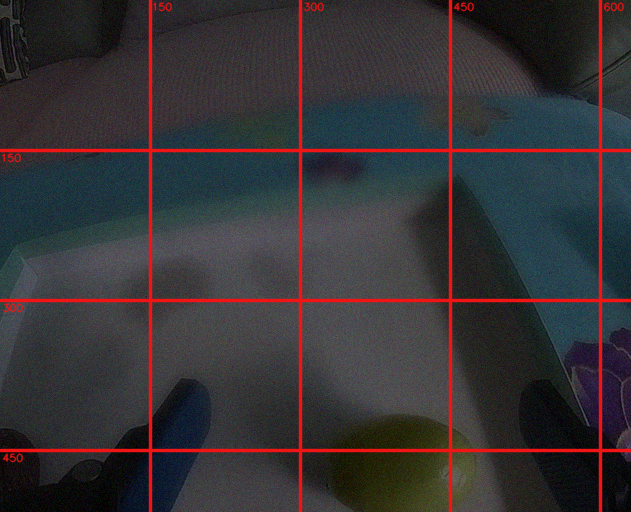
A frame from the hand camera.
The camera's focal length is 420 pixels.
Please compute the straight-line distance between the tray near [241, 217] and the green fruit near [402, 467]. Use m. 0.163 m
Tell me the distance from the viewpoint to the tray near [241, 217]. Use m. 0.236 m
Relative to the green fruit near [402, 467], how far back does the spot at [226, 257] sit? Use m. 0.125 m
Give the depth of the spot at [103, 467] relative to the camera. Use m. 0.073 m
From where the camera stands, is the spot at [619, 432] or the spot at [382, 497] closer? the spot at [382, 497]
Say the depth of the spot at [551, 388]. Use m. 0.092 m
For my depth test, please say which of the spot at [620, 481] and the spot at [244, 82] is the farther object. the spot at [244, 82]
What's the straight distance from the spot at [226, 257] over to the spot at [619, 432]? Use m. 0.224 m
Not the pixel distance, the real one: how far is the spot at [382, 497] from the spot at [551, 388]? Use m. 0.062 m
